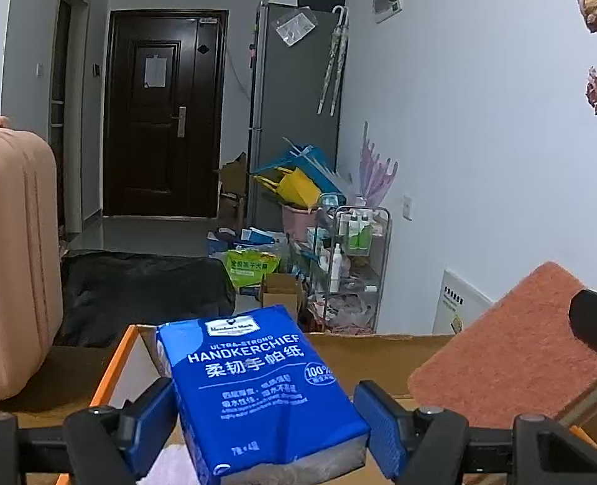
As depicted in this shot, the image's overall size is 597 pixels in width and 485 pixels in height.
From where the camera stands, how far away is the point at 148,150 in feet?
14.357

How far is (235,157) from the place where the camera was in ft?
15.050

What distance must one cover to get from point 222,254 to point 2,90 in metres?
1.587

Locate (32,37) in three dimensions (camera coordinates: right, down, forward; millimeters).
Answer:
(-1613, -1309, 2343)

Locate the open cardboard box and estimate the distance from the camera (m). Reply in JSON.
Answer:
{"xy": [121, 357], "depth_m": 0.317}

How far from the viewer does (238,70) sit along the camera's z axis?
14.254 ft

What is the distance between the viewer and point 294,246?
2.578m

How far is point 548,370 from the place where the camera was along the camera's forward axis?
17.1 centimetres

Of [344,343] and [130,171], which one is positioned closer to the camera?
[344,343]

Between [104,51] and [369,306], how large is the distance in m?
3.635

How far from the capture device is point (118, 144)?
429.0cm

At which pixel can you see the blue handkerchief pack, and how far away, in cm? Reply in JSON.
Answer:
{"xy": [258, 395], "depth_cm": 13.4}

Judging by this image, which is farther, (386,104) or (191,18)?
(191,18)

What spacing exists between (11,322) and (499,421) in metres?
0.343

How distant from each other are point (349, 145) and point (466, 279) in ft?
4.863

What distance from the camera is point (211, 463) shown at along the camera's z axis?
0.109 m

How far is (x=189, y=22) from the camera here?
4.114 metres

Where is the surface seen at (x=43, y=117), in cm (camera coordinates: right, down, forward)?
(-172.7, -89.3, 277.6)

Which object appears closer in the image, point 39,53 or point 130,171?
point 39,53
